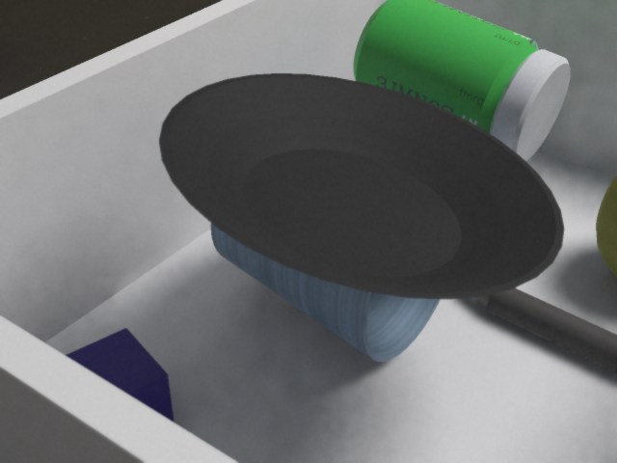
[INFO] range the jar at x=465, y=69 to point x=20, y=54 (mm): 407
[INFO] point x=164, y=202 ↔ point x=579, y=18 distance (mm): 254
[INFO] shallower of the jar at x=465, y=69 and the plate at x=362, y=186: plate
